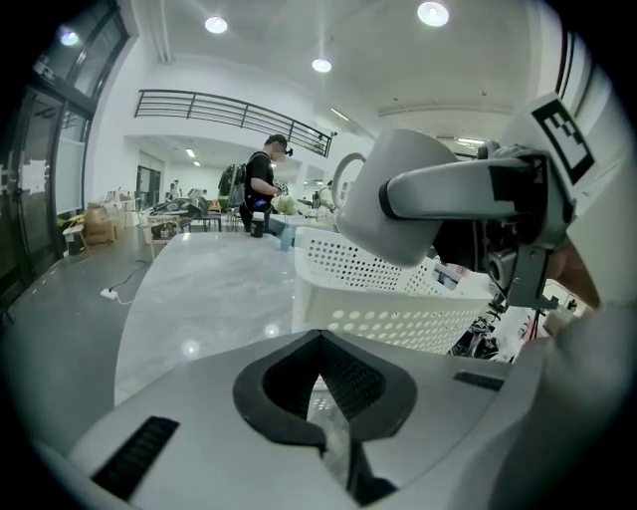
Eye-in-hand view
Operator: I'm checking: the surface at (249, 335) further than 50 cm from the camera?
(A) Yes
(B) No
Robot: (B) No
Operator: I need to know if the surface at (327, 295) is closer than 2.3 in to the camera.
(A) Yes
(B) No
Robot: (B) No
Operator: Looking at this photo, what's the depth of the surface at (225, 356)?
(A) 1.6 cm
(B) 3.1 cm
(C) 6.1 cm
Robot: (C) 6.1 cm
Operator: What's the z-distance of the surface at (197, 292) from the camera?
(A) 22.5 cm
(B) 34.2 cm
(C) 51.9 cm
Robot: (B) 34.2 cm
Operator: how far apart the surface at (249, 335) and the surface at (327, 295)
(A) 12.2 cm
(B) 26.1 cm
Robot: (B) 26.1 cm
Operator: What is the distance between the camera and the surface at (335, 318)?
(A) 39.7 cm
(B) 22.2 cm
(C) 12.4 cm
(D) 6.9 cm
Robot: (C) 12.4 cm
